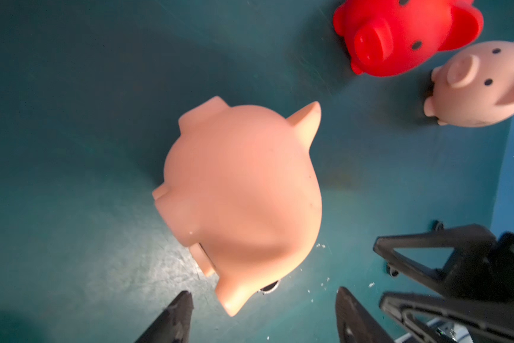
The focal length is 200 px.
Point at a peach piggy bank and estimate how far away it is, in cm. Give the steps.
Pixel: (484, 83)
Edge pixels: (481, 43), (495, 122)
Apparent size = √((495 - 481)² + (122 - 43)²) = 80 px
Real size ≈ 10.2 cm
Depth = focal length × real size / apparent size = 200 × 10.2 / 80 = 25.5 cm
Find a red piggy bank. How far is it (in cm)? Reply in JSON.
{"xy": [397, 24], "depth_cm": 17.0}
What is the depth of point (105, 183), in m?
0.152
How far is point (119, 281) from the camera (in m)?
0.165
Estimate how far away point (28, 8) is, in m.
0.124
